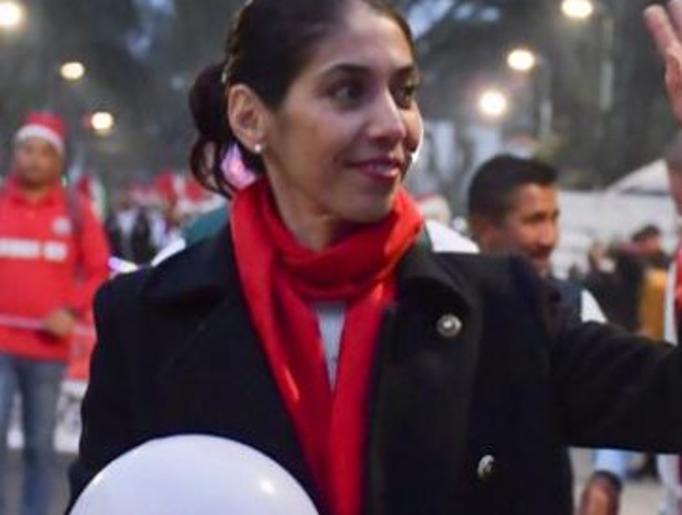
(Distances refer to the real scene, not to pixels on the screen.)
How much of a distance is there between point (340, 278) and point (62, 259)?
8.56 m

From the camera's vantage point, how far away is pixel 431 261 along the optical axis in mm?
2872

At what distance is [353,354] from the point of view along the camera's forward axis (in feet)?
9.11

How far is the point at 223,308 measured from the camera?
284 centimetres

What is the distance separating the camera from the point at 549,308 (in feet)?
9.51

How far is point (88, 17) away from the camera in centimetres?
7040

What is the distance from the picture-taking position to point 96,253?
11382 millimetres

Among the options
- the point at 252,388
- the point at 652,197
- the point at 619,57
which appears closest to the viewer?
the point at 252,388

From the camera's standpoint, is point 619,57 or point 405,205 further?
point 619,57

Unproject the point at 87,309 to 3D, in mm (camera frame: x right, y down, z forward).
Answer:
(-1144, 238, 11763)

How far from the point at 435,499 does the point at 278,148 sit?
45cm

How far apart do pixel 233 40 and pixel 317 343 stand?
39 centimetres

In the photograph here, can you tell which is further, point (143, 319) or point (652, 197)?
point (652, 197)

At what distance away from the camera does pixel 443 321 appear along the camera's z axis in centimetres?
281

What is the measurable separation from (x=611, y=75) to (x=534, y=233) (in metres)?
42.1

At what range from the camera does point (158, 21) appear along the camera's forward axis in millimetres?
79745

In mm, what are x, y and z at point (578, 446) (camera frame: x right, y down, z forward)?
(262, 209, 2850)

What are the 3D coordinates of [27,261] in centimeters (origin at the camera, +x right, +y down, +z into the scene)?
(-134, 2, 1121)

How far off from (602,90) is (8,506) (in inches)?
1470

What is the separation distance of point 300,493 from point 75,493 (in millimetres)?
331

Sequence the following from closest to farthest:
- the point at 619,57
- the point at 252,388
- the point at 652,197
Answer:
the point at 252,388 < the point at 652,197 < the point at 619,57

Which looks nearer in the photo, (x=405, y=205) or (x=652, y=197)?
(x=405, y=205)

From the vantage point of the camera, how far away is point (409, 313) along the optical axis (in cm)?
282
